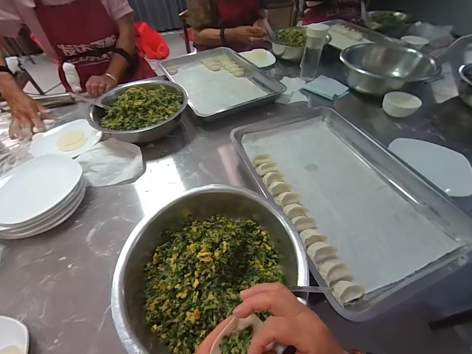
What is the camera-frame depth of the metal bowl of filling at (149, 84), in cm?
66.1
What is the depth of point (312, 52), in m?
0.79
